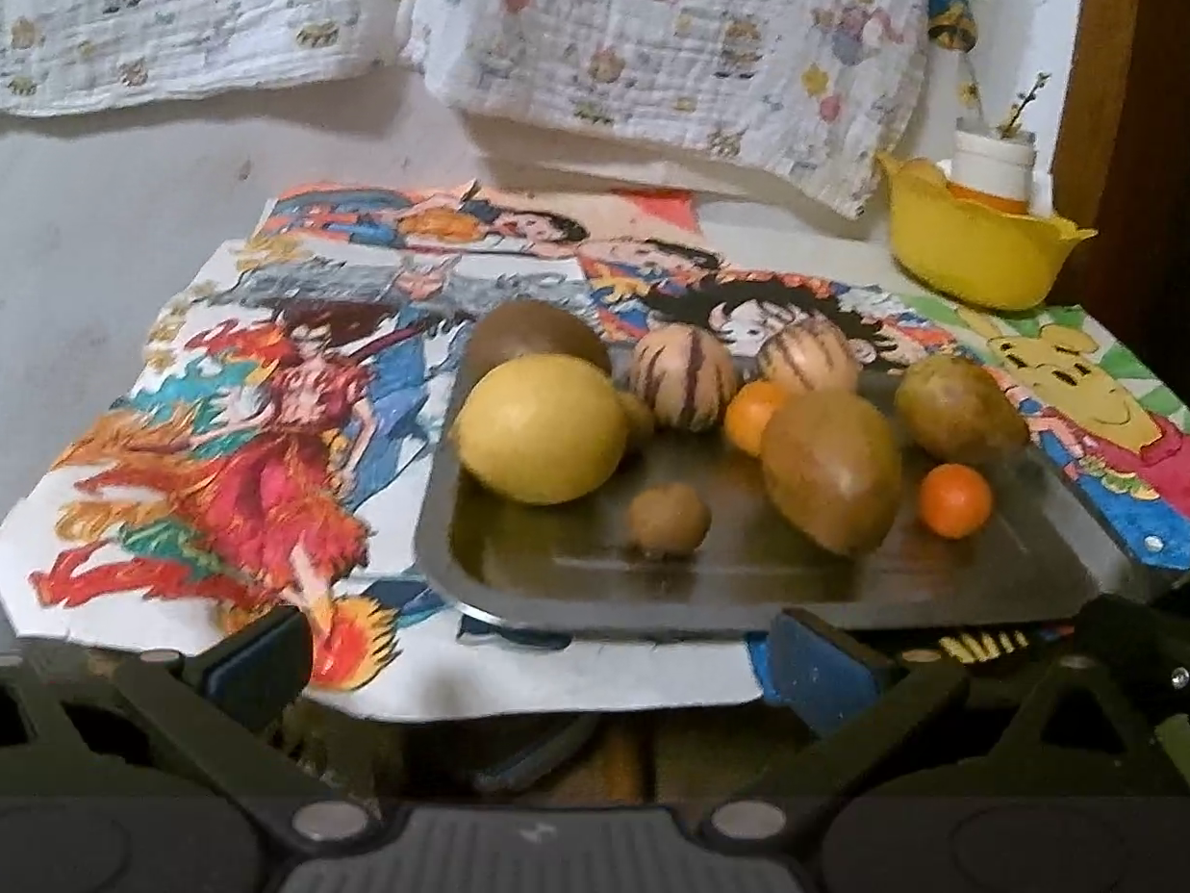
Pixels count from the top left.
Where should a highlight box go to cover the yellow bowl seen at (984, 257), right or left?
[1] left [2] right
2
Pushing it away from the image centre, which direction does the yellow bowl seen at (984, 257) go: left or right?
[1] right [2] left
1
